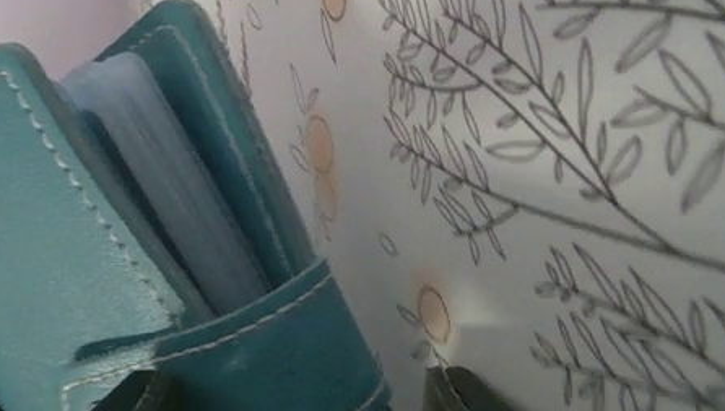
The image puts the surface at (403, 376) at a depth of 116 mm.
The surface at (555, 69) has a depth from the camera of 67 mm.
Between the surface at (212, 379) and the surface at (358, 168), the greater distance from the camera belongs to the surface at (358, 168).
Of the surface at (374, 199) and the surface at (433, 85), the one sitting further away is the surface at (374, 199).
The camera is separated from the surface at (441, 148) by 89 mm.
